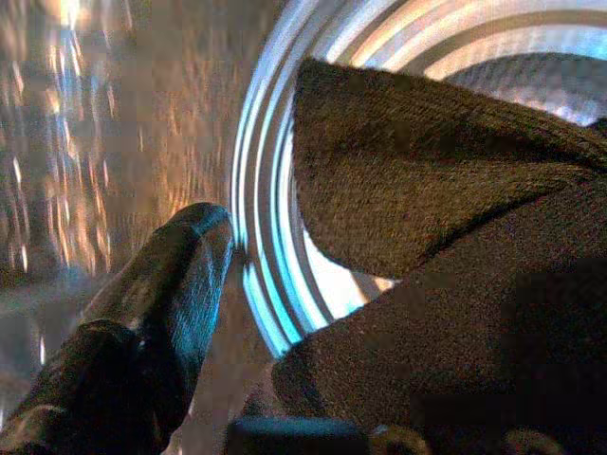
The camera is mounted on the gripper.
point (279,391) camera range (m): 0.07
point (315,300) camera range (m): 0.47
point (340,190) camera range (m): 0.09
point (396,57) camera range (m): 0.40
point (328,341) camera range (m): 0.07
